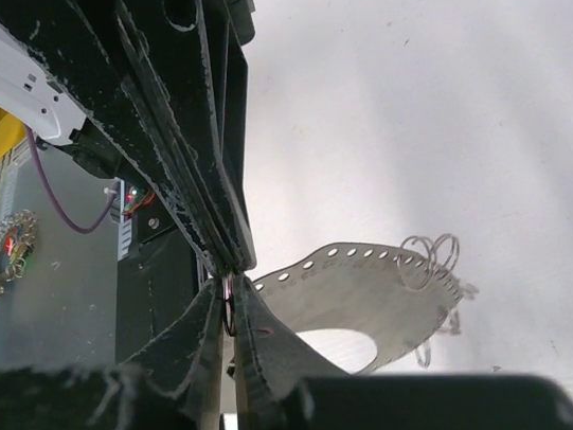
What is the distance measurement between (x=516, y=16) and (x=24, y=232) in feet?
2.474

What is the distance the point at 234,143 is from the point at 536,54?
1.071ft

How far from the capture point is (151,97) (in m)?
0.114

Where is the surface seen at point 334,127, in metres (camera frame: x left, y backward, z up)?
(-0.045, -0.469, 0.087)

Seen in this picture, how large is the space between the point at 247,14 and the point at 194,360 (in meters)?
0.125

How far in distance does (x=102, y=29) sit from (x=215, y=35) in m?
0.046

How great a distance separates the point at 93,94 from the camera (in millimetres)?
110

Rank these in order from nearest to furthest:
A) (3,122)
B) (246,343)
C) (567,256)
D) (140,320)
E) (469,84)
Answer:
(246,343) → (567,256) → (469,84) → (140,320) → (3,122)

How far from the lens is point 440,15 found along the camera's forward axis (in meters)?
0.449

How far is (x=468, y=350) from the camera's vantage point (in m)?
0.327

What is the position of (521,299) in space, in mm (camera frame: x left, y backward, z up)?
(-155, -322, -57)

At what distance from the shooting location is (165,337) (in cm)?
9.0

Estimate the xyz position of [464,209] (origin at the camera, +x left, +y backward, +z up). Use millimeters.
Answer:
(-134, -366, 4)

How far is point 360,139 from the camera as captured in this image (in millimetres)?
445

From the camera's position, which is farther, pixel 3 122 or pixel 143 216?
pixel 3 122

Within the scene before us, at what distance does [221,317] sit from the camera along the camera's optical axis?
11.9 centimetres

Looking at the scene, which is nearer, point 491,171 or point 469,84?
point 491,171

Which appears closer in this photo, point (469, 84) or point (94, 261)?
point (469, 84)

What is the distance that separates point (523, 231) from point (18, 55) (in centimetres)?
48.2

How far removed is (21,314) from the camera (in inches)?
26.60

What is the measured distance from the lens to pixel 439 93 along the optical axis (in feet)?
1.371

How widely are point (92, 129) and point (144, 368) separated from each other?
512 mm

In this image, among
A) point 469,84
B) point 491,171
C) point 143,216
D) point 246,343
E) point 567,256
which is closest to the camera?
point 246,343
